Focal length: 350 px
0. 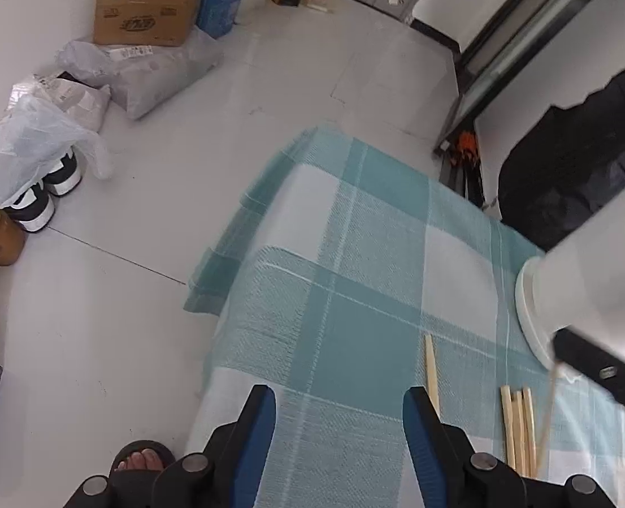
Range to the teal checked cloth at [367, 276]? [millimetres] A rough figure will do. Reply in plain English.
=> The teal checked cloth at [367, 276] appears at a camera distance of 208 mm.
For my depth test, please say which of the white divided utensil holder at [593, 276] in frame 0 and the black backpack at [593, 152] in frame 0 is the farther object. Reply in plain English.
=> Checking the white divided utensil holder at [593, 276] in frame 0 against the black backpack at [593, 152] in frame 0, the farther from the camera turns out to be the black backpack.
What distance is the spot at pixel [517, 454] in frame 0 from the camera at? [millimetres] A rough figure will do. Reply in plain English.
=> In camera coordinates, the spot at pixel [517, 454] in frame 0 has a depth of 177 mm.
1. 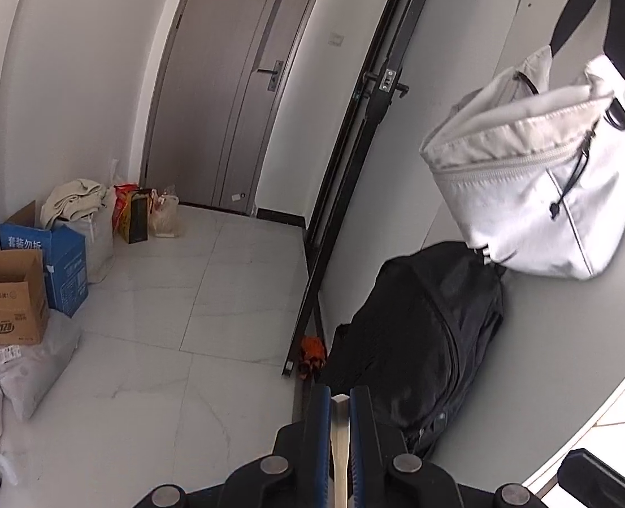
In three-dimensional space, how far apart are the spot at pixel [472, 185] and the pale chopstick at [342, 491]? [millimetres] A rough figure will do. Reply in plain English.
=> The pale chopstick at [342, 491] lies at a distance from the spot at pixel [472, 185] of about 280 mm.
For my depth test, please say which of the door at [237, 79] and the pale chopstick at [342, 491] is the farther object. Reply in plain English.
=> Between the door at [237, 79] and the pale chopstick at [342, 491], the one lying at greater depth is the door.
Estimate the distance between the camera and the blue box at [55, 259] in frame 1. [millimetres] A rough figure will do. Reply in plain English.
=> Measured from the camera, the blue box at [55, 259] in frame 1 is 945 mm away.
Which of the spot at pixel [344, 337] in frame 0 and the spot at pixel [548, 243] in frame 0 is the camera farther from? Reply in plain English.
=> Given the spot at pixel [344, 337] in frame 0 and the spot at pixel [548, 243] in frame 0, the farther one from the lens is the spot at pixel [548, 243] in frame 0.
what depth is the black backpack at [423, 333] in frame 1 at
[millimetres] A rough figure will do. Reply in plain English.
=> The distance from the camera to the black backpack at [423, 333] in frame 1 is 419 mm.
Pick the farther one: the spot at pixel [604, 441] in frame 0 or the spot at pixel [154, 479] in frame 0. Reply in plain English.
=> Out of the spot at pixel [604, 441] in frame 0 and the spot at pixel [154, 479] in frame 0, the one further from the camera is the spot at pixel [604, 441] in frame 0.
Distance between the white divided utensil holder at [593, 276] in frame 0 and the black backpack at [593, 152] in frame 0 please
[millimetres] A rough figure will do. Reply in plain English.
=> The estimated distance from the black backpack at [593, 152] in frame 0 to the white divided utensil holder at [593, 276] in frame 0 is 369 mm.
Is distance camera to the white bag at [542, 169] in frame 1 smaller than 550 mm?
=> yes
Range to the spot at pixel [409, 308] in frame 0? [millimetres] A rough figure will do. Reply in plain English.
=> The spot at pixel [409, 308] in frame 0 sits 209 mm from the camera.
